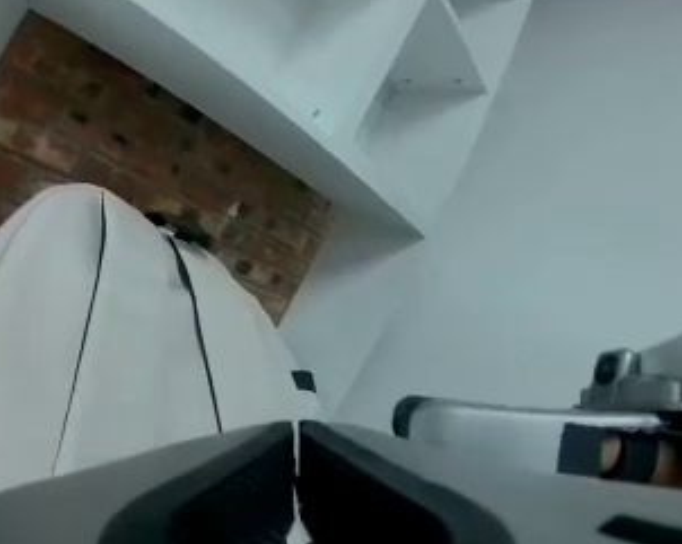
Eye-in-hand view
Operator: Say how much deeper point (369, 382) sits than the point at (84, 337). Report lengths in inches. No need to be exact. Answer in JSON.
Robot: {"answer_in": 30}
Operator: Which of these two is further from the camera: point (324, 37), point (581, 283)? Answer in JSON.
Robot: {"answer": "point (581, 283)"}
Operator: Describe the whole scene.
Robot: A tilted indoor view shows dark gripper jaws at the bottom edge, with a large white rounded object with dark seam-like lines on the left. Behind it are a patch of reddish-brown brick and white shelf-like structures against a pale wall. A metallic object with a dark edge sits at the lower right.
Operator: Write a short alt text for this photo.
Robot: Tilted gripper view of brickwork and white shelving
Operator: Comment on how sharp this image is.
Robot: The image is rather soft and lacks fine detail.
